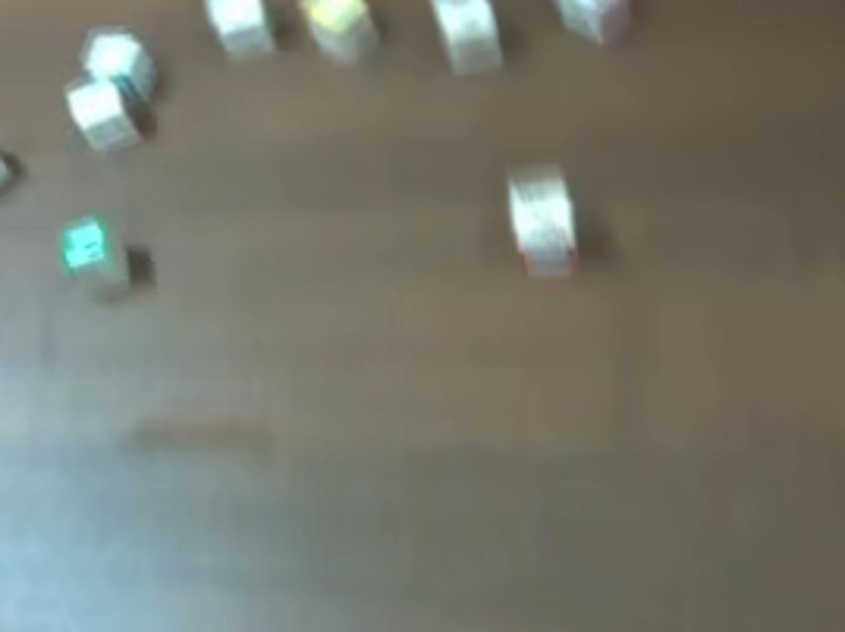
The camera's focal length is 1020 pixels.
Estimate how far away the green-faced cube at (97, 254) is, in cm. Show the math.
Physical size ≈ 4.8 cm
Edges: (97, 218), (97, 297)
Apparent size = 297 - 218 = 79 px
Depth = focal length · physical size / apparent size = 1020 · 4.8 / 79 = 62.0 cm
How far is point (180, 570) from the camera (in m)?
0.513
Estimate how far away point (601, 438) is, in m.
0.493
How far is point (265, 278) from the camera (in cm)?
59.1
